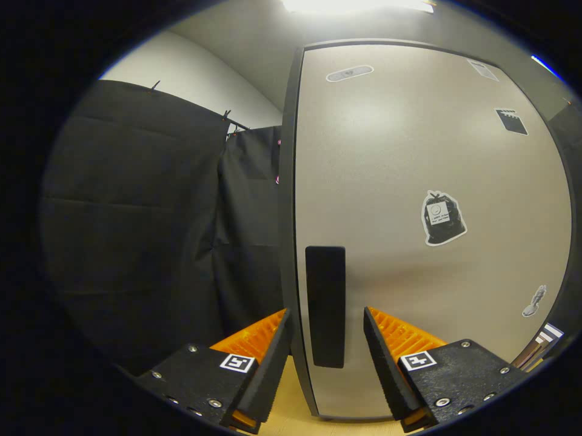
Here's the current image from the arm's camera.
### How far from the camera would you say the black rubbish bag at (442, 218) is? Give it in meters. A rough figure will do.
Around 0.13 m.

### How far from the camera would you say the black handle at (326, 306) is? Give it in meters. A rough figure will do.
Around 0.15 m.

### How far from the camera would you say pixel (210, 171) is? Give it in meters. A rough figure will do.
Around 1.01 m.

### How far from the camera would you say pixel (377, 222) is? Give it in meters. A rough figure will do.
Around 0.15 m.

